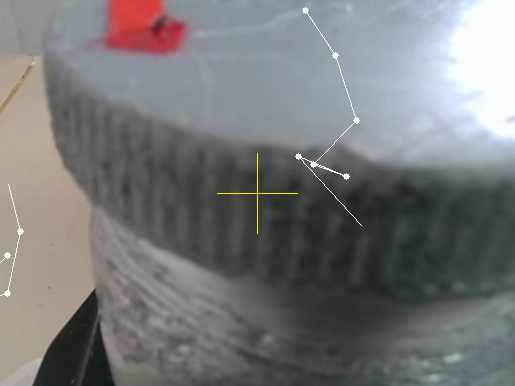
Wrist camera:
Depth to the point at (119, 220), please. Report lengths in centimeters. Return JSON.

{"value_cm": 5.8}

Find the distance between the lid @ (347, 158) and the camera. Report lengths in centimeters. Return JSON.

{"value_cm": 4.8}

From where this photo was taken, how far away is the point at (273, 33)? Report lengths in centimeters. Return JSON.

{"value_cm": 6.6}

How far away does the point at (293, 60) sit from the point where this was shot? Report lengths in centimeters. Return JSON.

{"value_cm": 6.0}

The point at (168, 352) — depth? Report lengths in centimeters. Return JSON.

{"value_cm": 6.0}

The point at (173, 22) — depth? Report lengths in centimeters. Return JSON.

{"value_cm": 6.6}

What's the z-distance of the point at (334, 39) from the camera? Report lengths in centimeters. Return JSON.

{"value_cm": 6.6}

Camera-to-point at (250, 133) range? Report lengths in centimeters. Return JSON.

{"value_cm": 4.9}

